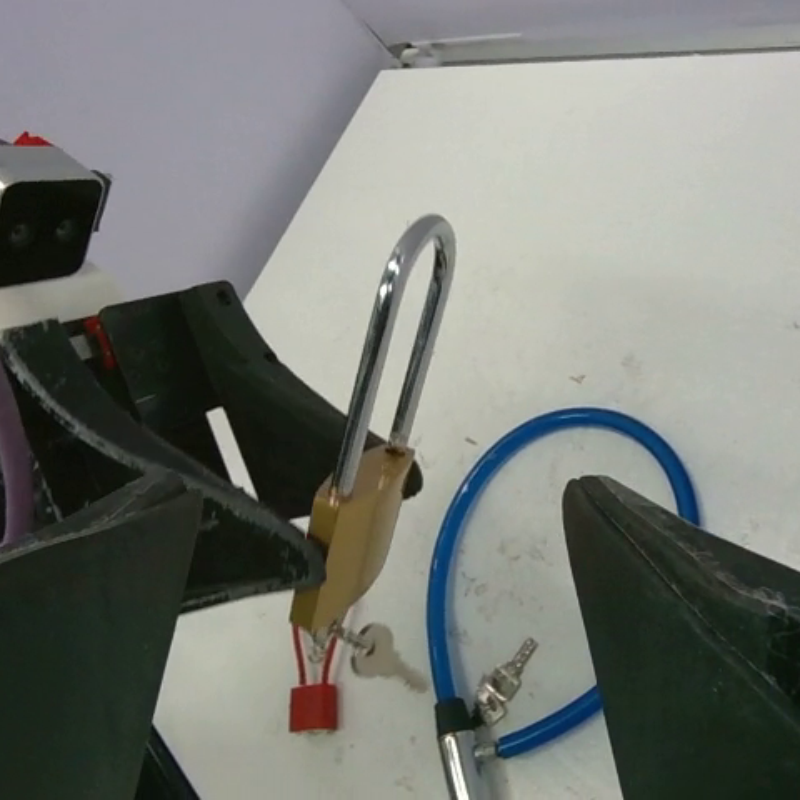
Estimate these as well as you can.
Checking: how far is the brass padlock from my camera right now? A rough figure will do. Reply in plain English. Close to 9 inches.
What's the distance to the thin silver key from the camera position? A rough figure will do. Reply in plain English. 20 inches from the camera.
